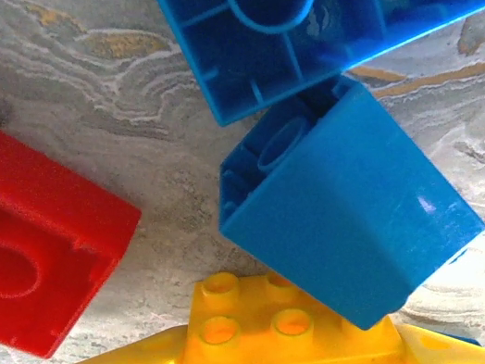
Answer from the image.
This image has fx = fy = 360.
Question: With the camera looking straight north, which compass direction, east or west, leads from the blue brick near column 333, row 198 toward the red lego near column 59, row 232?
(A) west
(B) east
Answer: (A) west

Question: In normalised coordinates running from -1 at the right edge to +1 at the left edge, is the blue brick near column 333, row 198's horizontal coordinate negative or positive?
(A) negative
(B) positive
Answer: (A) negative

